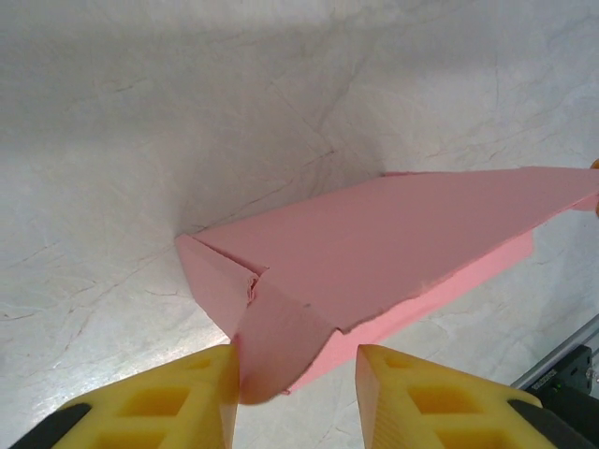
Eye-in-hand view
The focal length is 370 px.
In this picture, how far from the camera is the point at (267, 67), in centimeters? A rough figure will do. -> about 21 centimeters
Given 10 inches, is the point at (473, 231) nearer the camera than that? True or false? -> true
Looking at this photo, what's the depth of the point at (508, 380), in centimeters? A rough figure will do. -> about 39 centimeters
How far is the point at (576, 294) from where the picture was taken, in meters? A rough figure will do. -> about 0.44 meters
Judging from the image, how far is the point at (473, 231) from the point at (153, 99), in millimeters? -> about 158 millimeters
